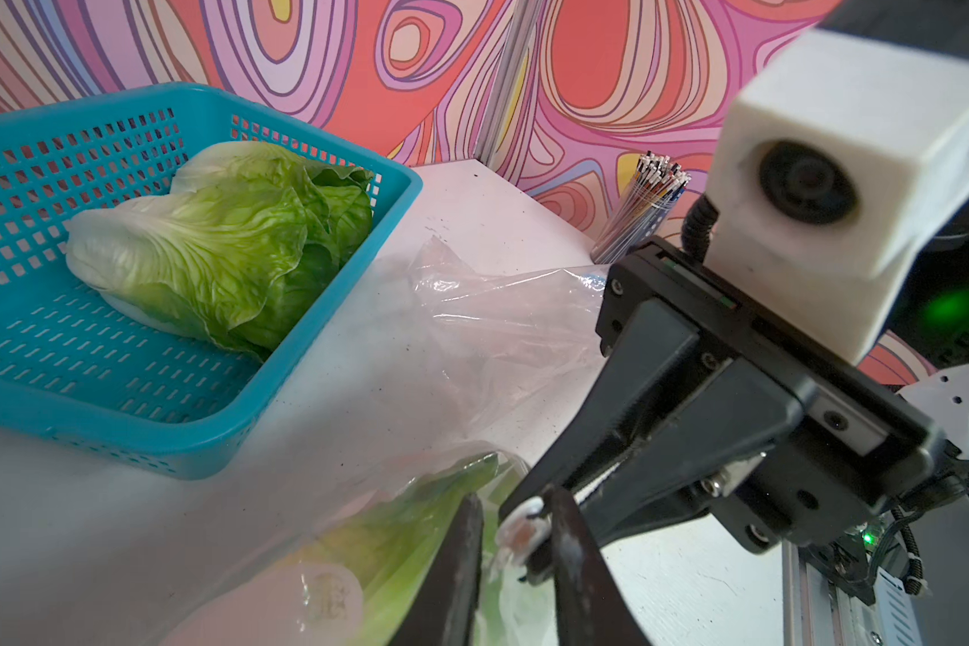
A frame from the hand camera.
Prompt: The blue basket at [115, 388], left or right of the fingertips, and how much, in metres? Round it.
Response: Relative to the jaws, the side-to-side position of the blue basket at [115, 388] is 0.28 m to the left.

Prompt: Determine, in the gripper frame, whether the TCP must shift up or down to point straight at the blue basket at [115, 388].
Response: In the gripper's own frame, the vertical direction toward the blue basket at [115, 388] is down.

